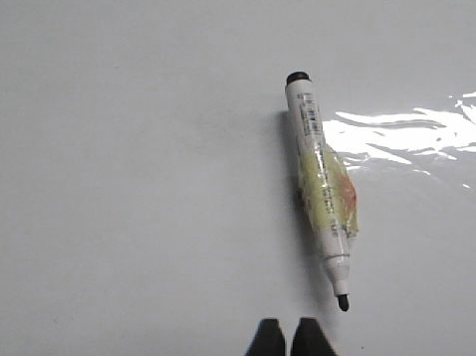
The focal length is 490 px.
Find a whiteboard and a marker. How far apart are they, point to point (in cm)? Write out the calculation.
Whiteboard: at (138, 232), depth ≈ 26.1 cm
Marker: at (329, 194), depth ≈ 24.4 cm
Offset in the image plane ≈ 10.1 cm
Depth offset = 26.1 − 24.4 = 1.7 cm
Total distance = √(offset in the image plane² + depth offset²) = √(10.1² + 1.7²) = 10.2 cm
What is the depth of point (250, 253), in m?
0.26
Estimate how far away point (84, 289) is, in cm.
25.0
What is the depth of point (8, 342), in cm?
24.0
